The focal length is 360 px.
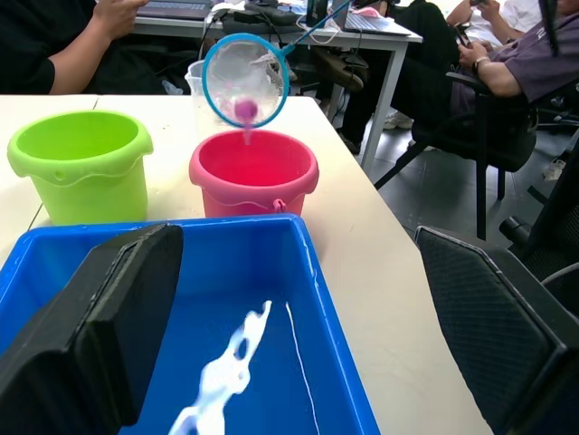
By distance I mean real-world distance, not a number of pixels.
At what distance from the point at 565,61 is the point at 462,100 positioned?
0.257 m

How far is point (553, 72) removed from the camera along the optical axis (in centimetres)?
90.6

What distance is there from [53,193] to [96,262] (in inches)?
11.32

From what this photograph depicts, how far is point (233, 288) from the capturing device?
11.59 inches

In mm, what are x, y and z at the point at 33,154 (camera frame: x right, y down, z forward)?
(-238, -58, 328)

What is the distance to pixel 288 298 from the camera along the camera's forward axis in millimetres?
290

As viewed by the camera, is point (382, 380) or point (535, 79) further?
point (535, 79)

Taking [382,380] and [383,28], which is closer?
[382,380]

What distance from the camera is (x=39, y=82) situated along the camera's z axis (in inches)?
31.46

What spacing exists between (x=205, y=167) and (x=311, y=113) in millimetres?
387

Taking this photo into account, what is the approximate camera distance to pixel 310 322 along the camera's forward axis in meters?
0.231

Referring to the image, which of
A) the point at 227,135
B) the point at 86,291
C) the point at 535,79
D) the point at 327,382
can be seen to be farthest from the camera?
the point at 535,79

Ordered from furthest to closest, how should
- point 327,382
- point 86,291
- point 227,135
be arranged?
point 227,135 → point 327,382 → point 86,291

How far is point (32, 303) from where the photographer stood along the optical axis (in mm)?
228

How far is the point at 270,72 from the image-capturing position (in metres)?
0.331

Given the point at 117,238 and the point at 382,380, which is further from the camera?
the point at 382,380

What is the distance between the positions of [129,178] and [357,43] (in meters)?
0.920

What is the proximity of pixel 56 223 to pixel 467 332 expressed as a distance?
0.366 metres

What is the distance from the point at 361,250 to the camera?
36.9 centimetres

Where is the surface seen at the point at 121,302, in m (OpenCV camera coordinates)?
(-0.029, 0.015, 0.060)

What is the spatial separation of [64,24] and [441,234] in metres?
1.032

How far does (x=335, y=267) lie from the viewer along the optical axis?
339mm

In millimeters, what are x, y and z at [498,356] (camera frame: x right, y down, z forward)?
(40, 27, 67)
